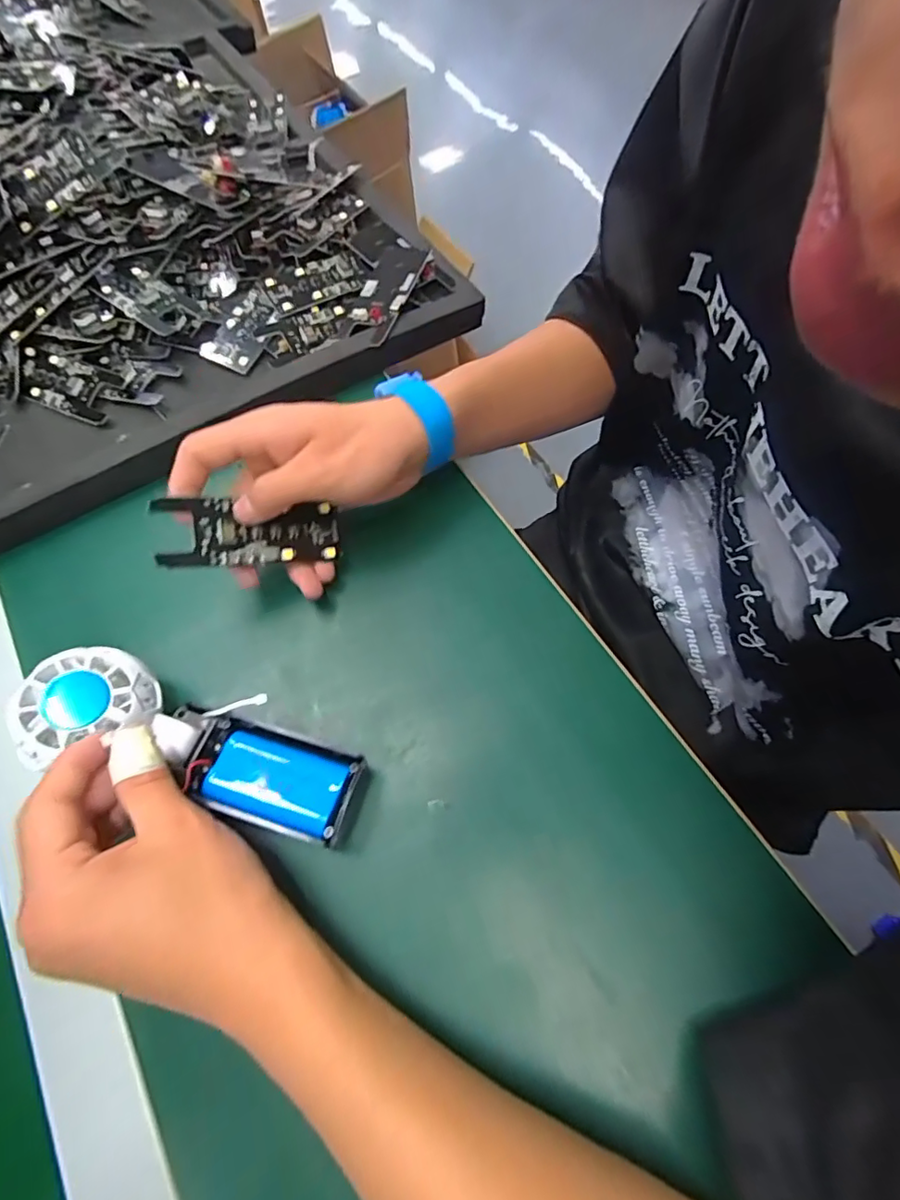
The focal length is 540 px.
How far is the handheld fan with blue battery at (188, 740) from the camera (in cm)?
26.7
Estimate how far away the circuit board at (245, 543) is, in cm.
30.5
